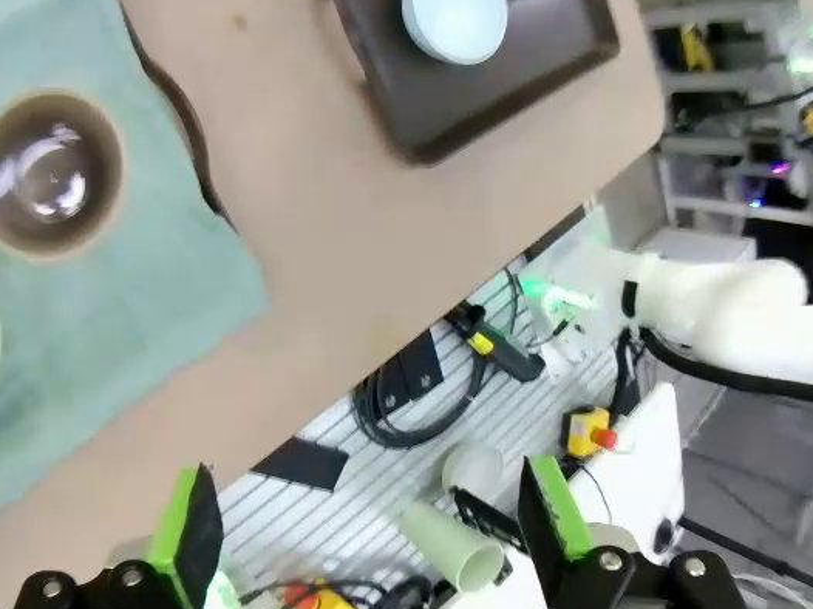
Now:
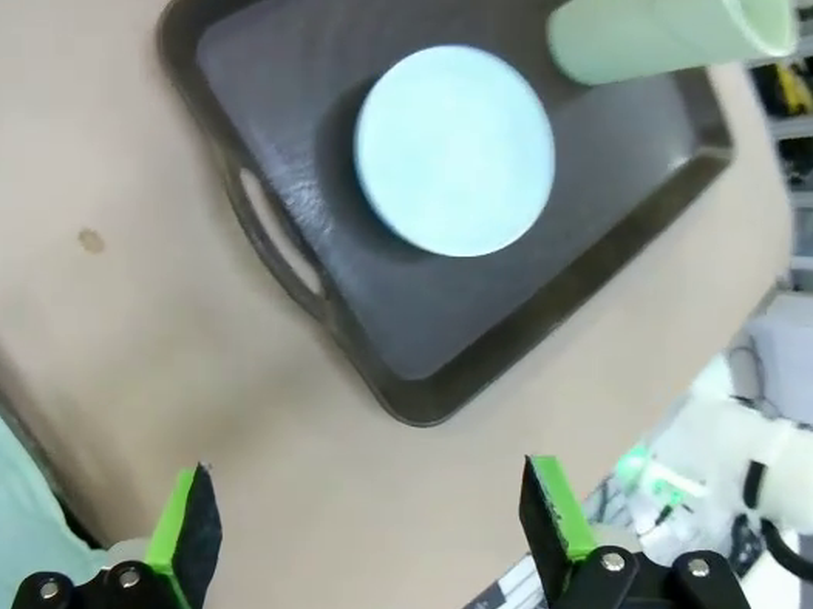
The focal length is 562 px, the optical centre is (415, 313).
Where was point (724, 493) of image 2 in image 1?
[608, 307]
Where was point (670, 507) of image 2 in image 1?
[565, 321]
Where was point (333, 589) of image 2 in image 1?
[350, 283]
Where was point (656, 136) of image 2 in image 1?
[566, 31]
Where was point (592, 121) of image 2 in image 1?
[527, 13]
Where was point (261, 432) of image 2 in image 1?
[323, 155]
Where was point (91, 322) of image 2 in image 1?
[232, 68]
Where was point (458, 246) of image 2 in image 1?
[455, 53]
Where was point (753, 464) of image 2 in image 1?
[629, 281]
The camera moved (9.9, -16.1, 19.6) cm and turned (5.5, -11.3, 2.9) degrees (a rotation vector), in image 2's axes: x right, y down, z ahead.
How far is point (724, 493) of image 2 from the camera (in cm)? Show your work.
Same point in image 1: (608, 307)
Lens distortion: too large to triangulate
Depth by eye ≈ 55.6 cm
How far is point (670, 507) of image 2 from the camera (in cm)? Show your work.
Same point in image 1: (565, 321)
Lens distortion: too large to triangulate
Depth by eye ≈ 61.7 cm
